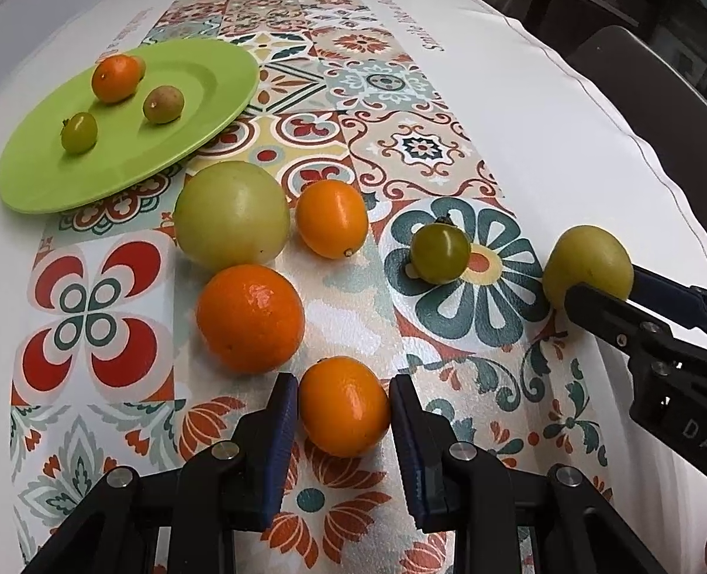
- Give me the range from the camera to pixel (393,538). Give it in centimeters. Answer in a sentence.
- Along the camera's viewing axis, pixel (393,538) is 11.1 centimeters out.
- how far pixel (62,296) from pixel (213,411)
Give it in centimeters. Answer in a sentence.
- The estimated distance from pixel (213,411) to pixel (62,296) is 10.6 centimeters.
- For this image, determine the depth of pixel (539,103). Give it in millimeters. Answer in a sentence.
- Pixel (539,103) sits 291 millimeters from the camera.
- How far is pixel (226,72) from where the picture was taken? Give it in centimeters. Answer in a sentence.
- The distance from the camera to pixel (226,72) is 22.3 centimeters.
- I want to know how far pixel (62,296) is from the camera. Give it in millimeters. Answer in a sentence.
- The range from the camera to pixel (62,296) is 141 millimeters.
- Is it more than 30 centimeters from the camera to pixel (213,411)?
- no
